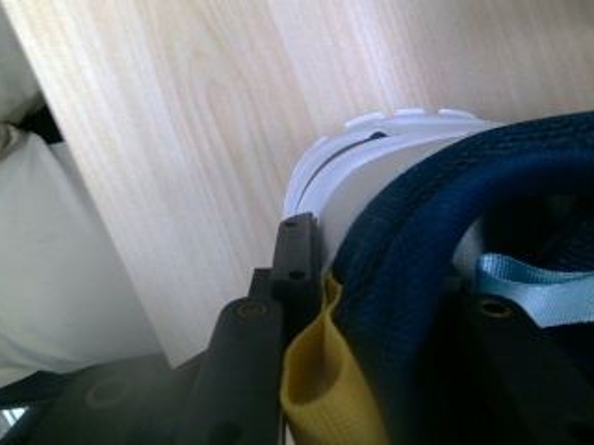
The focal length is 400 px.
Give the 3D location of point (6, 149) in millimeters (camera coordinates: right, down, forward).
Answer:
(-238, -60, 337)

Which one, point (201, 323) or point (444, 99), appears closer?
point (444, 99)

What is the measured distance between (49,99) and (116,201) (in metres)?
0.054

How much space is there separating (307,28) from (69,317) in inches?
10.37

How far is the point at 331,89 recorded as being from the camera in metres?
0.170

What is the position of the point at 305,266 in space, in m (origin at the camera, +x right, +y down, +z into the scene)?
(0.002, 0.009, 0.085)

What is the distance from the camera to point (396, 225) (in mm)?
79

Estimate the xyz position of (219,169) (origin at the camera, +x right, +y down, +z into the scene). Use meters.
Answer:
(-0.034, -0.024, 0.182)

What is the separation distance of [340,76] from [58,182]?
0.248 metres

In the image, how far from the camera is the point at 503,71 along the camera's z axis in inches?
6.28

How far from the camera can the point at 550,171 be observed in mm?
79

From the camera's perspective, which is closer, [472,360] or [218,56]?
[472,360]

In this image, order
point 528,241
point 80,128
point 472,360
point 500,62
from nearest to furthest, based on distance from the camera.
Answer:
1. point 472,360
2. point 528,241
3. point 500,62
4. point 80,128

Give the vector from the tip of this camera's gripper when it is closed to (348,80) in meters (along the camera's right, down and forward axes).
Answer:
(0.009, -0.066, 0.056)

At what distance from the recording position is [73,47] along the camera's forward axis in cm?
18.0

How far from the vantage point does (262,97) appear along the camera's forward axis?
0.570 feet

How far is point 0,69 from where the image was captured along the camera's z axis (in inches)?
12.24

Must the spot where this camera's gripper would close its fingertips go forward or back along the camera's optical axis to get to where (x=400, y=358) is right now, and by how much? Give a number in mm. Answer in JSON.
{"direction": "back", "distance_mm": 42}

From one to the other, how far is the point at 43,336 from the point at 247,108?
248 mm

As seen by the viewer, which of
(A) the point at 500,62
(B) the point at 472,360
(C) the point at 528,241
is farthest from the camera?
(A) the point at 500,62

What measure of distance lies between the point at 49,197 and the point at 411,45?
278mm

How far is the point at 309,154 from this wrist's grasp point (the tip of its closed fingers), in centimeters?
7.0

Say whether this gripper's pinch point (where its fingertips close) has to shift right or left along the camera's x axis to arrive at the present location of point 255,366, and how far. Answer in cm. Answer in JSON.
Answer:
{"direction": "left", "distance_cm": 1.9}

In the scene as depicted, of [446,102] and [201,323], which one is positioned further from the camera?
[201,323]

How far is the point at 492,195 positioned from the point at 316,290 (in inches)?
1.58

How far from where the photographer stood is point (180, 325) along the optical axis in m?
0.201

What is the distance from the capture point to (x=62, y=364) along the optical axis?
32.5 cm
